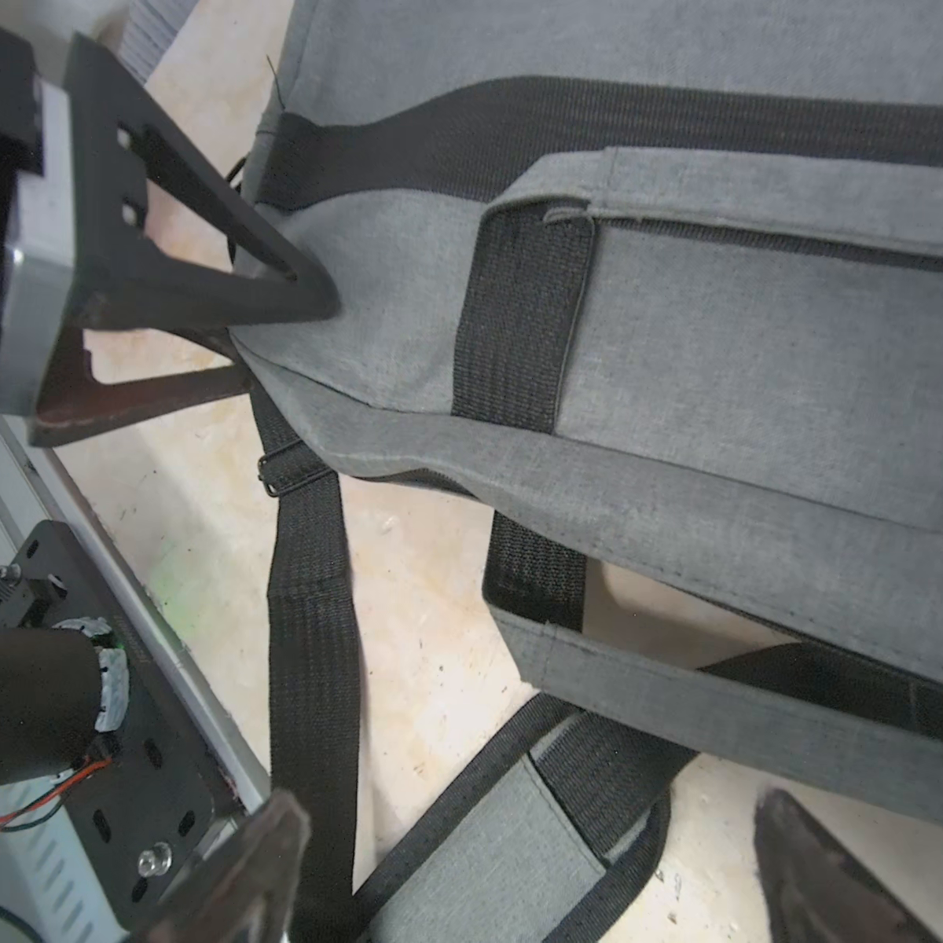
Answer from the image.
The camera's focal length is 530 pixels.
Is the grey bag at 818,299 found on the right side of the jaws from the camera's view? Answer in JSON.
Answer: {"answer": true}
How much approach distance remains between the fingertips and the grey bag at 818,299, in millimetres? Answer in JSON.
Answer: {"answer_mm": 86}
